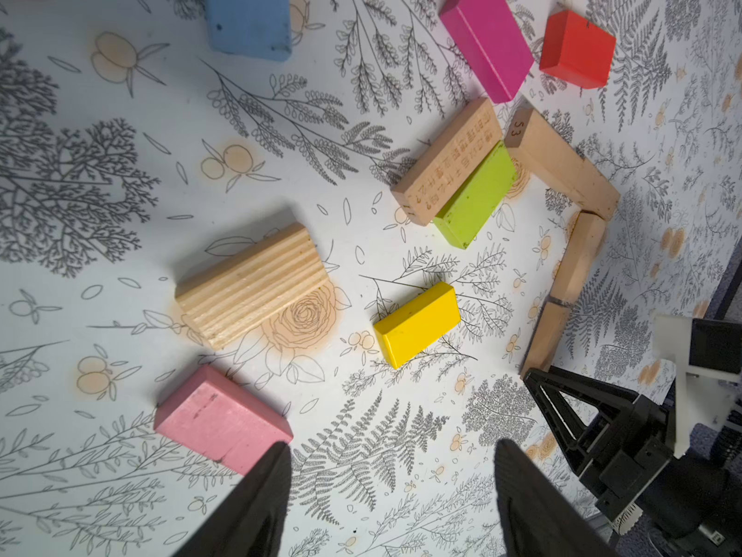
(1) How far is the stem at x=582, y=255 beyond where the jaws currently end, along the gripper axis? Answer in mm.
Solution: 191
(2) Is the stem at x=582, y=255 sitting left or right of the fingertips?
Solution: right
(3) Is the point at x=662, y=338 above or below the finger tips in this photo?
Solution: above
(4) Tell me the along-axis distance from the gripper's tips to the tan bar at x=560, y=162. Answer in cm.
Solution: 17.5
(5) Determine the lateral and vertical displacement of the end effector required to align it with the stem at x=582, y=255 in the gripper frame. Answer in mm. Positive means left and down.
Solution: -171, 20
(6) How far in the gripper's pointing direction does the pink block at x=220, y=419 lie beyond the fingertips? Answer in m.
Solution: 0.041
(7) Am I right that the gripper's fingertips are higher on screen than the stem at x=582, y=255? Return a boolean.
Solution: false
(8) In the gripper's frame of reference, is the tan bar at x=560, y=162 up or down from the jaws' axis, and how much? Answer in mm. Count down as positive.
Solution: -55
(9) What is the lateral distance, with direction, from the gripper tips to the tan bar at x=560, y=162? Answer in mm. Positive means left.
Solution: -124
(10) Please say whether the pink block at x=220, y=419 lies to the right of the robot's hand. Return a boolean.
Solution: false
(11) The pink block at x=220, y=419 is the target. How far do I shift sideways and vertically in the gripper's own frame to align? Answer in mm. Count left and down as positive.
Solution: 80, 35
